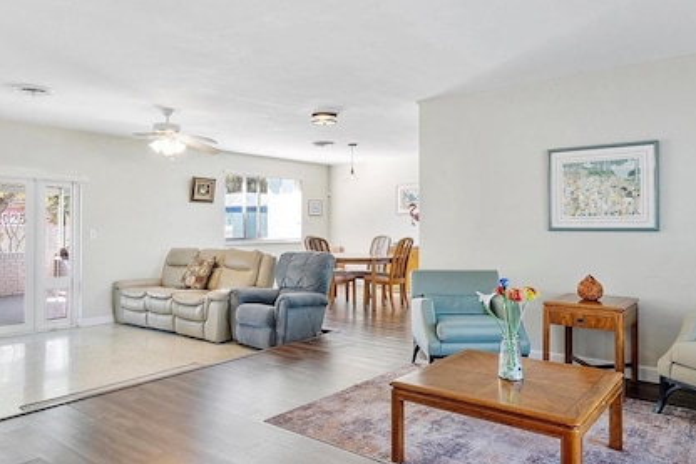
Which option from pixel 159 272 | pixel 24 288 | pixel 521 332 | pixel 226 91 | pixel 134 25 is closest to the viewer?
pixel 134 25

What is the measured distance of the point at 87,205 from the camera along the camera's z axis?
21.3ft

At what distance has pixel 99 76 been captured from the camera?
4124mm

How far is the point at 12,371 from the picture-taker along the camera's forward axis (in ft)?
14.7

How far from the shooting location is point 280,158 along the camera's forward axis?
898cm

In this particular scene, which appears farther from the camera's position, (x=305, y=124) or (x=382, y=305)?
(x=382, y=305)

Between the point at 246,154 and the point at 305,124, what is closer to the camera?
the point at 305,124

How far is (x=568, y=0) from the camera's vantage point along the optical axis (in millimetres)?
2851

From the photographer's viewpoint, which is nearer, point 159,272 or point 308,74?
point 308,74

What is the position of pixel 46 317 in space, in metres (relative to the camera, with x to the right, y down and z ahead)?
(-3.55, 1.00, 6.20)

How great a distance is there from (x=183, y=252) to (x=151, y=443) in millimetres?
4378

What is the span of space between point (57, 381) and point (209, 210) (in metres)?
4.12

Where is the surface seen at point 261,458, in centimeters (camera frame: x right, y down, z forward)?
(-45, 117, 277)

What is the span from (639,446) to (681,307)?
147 centimetres

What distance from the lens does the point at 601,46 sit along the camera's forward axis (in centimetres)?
359

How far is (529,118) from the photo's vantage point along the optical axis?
14.9ft

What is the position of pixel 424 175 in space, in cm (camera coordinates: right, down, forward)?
(74, -56, 516)

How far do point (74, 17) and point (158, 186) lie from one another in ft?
14.7

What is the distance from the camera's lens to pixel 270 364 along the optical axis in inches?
182

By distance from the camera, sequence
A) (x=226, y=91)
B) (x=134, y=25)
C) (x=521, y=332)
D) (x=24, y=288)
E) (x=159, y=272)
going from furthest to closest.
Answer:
1. (x=159, y=272)
2. (x=24, y=288)
3. (x=226, y=91)
4. (x=521, y=332)
5. (x=134, y=25)

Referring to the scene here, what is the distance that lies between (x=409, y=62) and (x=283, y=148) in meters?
4.23

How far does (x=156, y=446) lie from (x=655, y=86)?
13.8 ft

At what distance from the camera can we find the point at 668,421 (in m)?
3.24
